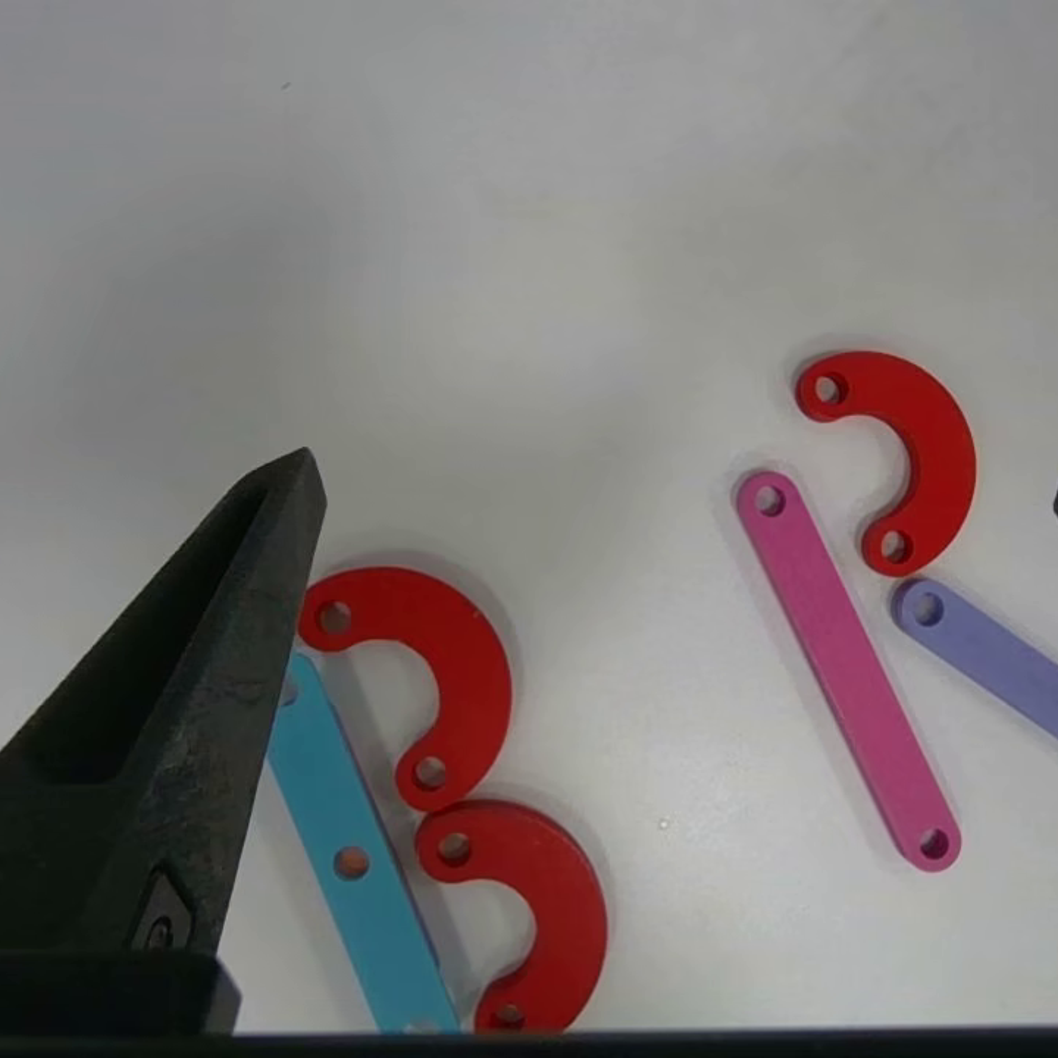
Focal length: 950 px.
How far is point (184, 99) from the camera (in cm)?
26.6
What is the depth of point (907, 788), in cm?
28.2
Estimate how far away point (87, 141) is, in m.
0.26
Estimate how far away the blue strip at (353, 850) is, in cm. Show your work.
Real size: about 2.1 cm
Opposite edges: (313, 867), (385, 838)
Size in pixels = sqrt((385 - 313)^2 + (867 - 838)^2) = 78 px
Distance = focal length * real size / size in pixels = 950 * 2.1 / 78 = 25.6 cm
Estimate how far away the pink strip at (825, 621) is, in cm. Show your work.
Real size: about 13.2 cm
Opposite edges: (754, 472), (943, 869)
Size in pixels = sqrt((943 - 754)^2 + (869 - 472)^2) = 440 px
Distance = focal length * real size / size in pixels = 950 * 13.2 / 440 = 28.5 cm
